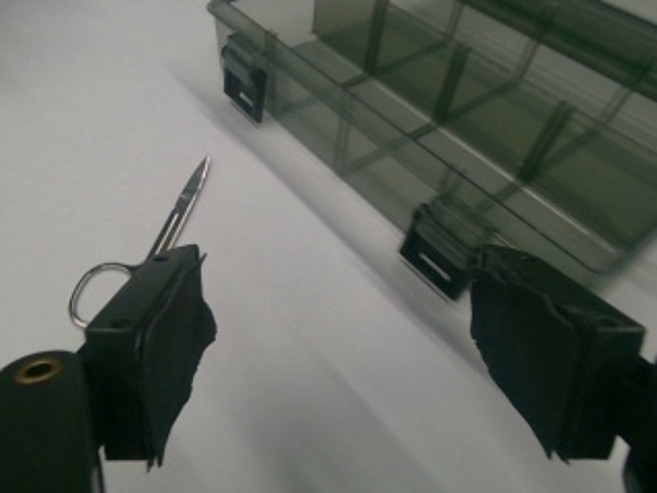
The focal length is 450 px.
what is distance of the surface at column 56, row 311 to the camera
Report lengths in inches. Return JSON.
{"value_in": 5.5}

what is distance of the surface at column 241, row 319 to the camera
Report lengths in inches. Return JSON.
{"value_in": 5.8}

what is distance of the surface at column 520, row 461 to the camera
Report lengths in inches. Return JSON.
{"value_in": 5.1}

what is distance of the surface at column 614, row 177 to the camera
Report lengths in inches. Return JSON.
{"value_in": 6.5}

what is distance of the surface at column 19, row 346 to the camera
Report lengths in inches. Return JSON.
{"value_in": 5.2}

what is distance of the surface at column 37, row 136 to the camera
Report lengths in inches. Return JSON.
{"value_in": 7.5}

